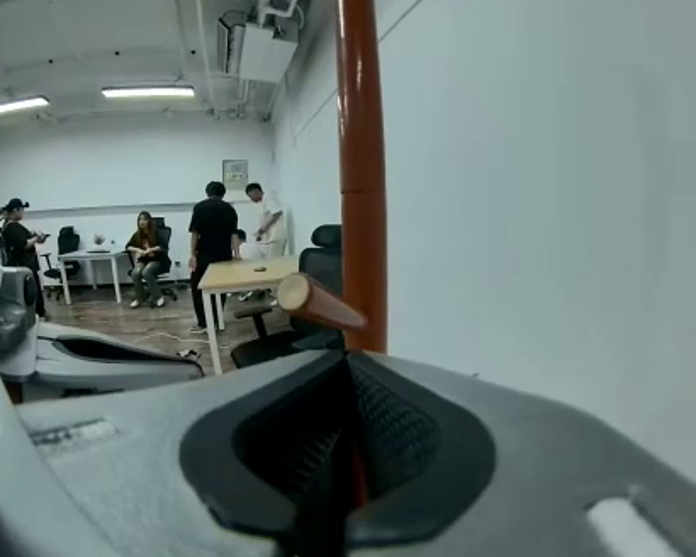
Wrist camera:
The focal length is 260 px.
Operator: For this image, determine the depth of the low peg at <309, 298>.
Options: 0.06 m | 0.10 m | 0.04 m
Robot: 0.10 m
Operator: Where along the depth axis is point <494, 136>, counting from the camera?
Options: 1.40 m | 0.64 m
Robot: 0.64 m
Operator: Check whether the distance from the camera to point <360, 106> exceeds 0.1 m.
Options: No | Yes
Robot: Yes
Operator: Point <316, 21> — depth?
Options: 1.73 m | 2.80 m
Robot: 1.73 m
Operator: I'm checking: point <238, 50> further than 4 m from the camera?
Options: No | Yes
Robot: No
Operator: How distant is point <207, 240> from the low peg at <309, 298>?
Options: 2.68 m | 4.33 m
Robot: 2.68 m
